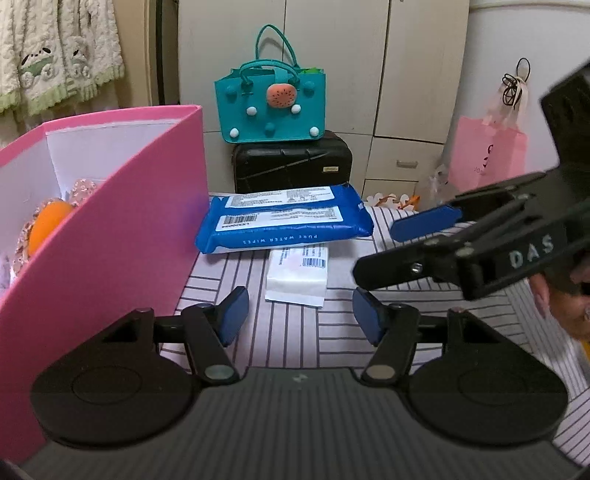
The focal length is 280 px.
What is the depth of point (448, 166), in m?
0.970
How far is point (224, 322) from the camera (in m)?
0.102
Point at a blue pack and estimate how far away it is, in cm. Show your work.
Location: (294, 217)
Opposite edges: (201, 227), (365, 209)
Size in the image = √((365 − 201)² + (227 − 209)²) = 165 px
Real size ≈ 12.1 cm
Depth = focal length × real size ÷ size in the image = 280 × 12.1 ÷ 165 = 20.5 cm
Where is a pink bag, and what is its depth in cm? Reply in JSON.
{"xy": [488, 154], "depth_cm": 66.1}
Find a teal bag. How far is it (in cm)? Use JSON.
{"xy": [277, 102], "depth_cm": 65.1}
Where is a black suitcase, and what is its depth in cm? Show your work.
Location: (277, 165)
Opposite edges: (234, 169), (351, 155)
Size in the image = √((351 − 234)² + (169 − 155)²) = 118 px
Real size ≈ 34.0 cm
Depth = focal length × real size ÷ size in the image = 280 × 34.0 ÷ 118 = 80.7 cm
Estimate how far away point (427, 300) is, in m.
0.186
